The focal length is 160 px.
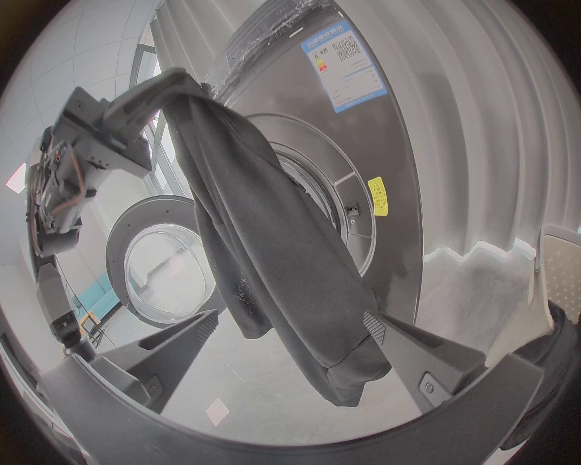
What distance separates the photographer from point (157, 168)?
236.0 centimetres

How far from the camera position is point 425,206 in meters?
0.166

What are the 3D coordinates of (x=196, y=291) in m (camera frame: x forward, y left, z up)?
(0.422, 0.291, -0.184)

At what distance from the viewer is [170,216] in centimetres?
38.4

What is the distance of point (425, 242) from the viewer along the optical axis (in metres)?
0.186

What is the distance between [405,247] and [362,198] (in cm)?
10.1

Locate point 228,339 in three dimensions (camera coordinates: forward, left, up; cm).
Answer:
(65.4, 30.6, -53.2)

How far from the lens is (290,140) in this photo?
0.223 m

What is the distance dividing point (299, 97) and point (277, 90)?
39 millimetres

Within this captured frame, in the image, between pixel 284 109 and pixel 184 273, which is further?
pixel 184 273

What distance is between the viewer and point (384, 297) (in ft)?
0.916

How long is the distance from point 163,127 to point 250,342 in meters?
2.739

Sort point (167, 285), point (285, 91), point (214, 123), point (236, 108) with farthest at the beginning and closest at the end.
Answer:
point (167, 285)
point (236, 108)
point (285, 91)
point (214, 123)

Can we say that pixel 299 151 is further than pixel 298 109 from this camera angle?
Yes

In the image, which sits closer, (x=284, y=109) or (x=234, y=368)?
(x=284, y=109)

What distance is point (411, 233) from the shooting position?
0.189 metres

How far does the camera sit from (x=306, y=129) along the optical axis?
0.644 feet

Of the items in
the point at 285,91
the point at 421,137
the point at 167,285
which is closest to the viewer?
the point at 421,137

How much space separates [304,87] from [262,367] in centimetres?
77.8

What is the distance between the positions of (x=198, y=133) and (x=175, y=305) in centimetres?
53.2

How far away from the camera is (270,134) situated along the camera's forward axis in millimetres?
235

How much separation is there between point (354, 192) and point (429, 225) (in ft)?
0.385

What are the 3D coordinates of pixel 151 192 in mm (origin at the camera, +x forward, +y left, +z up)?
(2754, 3122, 893)
